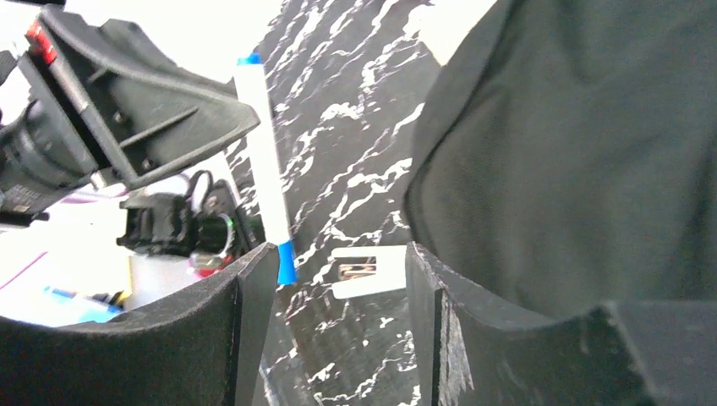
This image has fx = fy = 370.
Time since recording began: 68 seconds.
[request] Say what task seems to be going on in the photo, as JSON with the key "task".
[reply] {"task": "robot manipulation of objects on a tabletop"}
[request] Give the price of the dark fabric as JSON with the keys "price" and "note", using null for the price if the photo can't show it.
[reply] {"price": null, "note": "The photo can't show what the fabric cost."}
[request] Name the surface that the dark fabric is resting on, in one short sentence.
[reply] The dark fabric is resting on a black surface with white marble-like veins.
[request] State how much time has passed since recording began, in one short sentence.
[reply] 68 seconds have passed since recording began.
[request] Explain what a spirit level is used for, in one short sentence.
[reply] A spirit level is used to check whether a surface is perfectly horizontal or vertical.
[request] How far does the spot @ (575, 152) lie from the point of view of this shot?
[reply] 24.6 cm.
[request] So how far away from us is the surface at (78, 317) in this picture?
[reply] 70.3 cm.
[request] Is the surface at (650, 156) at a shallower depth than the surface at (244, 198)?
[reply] Yes.
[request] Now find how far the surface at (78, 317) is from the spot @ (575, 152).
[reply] 86.6 cm.
